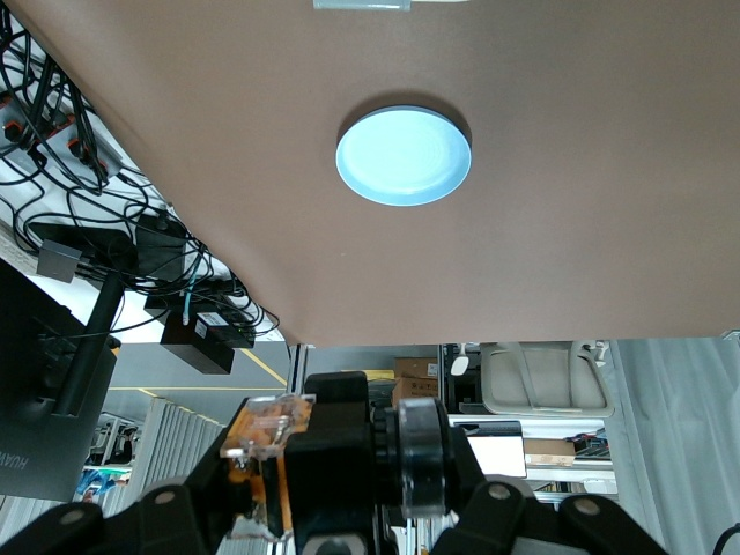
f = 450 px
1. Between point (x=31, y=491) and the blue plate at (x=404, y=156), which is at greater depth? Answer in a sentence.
In terms of distance to the camera, between point (x=31, y=491) and the blue plate at (x=404, y=156) the larger belongs to point (x=31, y=491).
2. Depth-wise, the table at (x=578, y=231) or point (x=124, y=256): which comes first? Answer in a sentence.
In this photo, of the table at (x=578, y=231) and point (x=124, y=256), the one closer to the camera is the table at (x=578, y=231).
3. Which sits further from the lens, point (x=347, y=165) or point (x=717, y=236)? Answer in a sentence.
Between point (x=717, y=236) and point (x=347, y=165), the more distant from the lens is point (x=717, y=236).
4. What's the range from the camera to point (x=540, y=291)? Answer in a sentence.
Seen from the camera, point (x=540, y=291) lies at a depth of 96.0 cm.
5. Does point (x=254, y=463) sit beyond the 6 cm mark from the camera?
Yep.
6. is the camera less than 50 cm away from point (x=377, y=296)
Nope.
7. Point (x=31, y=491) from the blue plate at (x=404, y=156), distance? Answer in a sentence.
The vector from point (x=31, y=491) to the blue plate at (x=404, y=156) has a length of 87.5 cm.
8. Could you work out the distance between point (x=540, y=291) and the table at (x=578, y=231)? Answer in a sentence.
Point (x=540, y=291) and the table at (x=578, y=231) are 22.3 cm apart.
